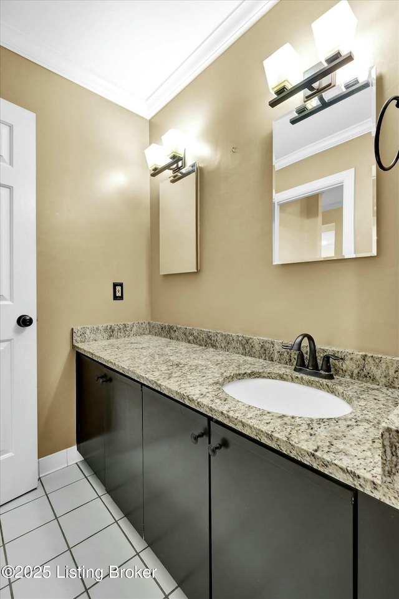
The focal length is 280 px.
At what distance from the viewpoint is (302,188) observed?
1.18m

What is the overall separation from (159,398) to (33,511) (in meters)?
1.03

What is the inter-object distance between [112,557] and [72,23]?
2.55 m

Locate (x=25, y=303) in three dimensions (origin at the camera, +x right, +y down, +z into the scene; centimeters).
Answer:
(-95, 2, 152)

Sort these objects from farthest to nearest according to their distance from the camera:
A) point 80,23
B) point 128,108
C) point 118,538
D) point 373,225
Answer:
point 128,108 > point 80,23 > point 118,538 > point 373,225

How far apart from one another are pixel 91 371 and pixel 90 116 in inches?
64.7

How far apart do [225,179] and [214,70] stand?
0.67 metres

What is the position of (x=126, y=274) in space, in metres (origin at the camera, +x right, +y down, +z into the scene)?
(-0.53, -0.18, 2.04)

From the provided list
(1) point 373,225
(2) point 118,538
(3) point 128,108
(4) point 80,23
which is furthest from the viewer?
(3) point 128,108

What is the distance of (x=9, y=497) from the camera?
1.46 metres

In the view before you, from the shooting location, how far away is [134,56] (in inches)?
65.7

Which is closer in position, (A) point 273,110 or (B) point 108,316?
(A) point 273,110

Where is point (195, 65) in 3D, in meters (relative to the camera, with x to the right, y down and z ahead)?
(-0.02, -1.41, 1.70)

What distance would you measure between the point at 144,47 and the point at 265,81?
78cm

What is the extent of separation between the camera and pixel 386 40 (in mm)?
968

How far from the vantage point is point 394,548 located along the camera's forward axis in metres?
0.47

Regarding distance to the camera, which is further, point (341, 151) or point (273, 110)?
point (273, 110)

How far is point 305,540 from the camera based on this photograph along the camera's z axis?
598mm

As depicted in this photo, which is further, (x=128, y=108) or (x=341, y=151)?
(x=128, y=108)

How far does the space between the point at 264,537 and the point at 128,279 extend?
1.69m

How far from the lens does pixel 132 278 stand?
2.07 metres

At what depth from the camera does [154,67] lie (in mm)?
1759

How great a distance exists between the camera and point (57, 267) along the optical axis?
1719mm
